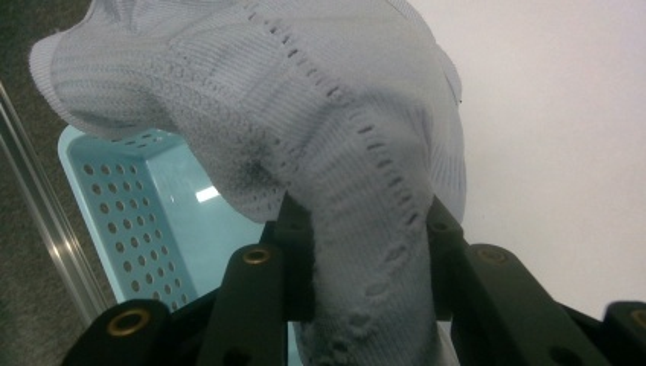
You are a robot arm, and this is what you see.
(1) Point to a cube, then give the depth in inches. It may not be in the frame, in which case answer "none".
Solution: none
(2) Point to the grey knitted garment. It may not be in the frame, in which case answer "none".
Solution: x=335, y=151
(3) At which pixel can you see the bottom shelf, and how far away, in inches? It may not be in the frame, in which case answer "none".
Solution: none
